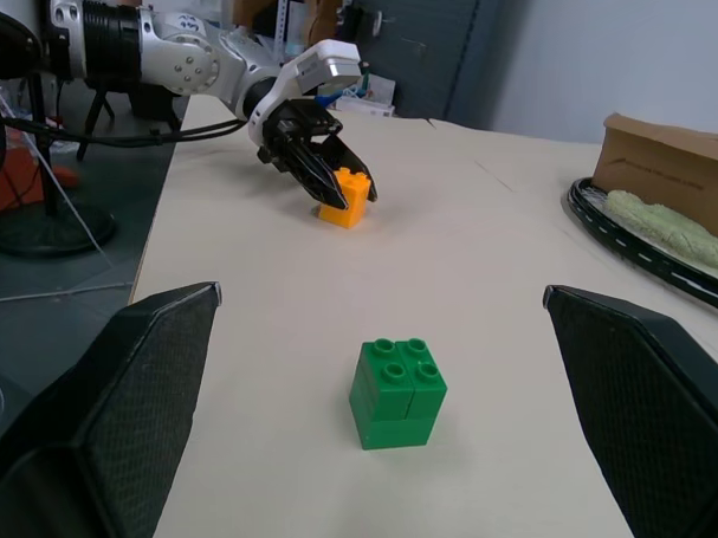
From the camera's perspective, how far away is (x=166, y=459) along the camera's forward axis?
7.2 centimetres

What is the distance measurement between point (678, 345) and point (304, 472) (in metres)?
0.151

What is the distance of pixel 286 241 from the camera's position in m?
0.345

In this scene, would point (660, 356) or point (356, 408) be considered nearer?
point (660, 356)

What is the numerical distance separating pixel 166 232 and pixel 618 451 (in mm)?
316

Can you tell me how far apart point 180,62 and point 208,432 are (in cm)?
29.5

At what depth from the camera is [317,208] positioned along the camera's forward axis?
40.4 cm

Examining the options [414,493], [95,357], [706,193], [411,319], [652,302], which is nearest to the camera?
[95,357]

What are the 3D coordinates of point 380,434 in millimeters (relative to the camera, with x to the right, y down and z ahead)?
(9, 68, 194)

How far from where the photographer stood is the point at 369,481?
0.604 feet

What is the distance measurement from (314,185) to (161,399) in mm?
306

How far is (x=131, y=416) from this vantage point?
0.203 feet

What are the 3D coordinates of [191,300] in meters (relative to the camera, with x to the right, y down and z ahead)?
(-0.030, 0.006, 0.084)

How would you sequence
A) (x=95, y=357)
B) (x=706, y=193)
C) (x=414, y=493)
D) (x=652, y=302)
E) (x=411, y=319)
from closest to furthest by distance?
(x=95, y=357) → (x=414, y=493) → (x=411, y=319) → (x=652, y=302) → (x=706, y=193)

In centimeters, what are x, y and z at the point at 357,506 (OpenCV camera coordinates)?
(0.0, 8.9, 17.4)

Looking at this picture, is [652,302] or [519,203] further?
[519,203]

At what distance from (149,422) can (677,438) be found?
0.073 metres

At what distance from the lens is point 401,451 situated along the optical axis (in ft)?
0.655

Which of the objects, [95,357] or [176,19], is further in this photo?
[176,19]

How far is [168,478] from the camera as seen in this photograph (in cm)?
7.3

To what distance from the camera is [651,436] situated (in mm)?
67

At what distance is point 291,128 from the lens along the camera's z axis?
1.186 ft

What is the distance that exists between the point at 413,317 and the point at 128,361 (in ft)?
0.763
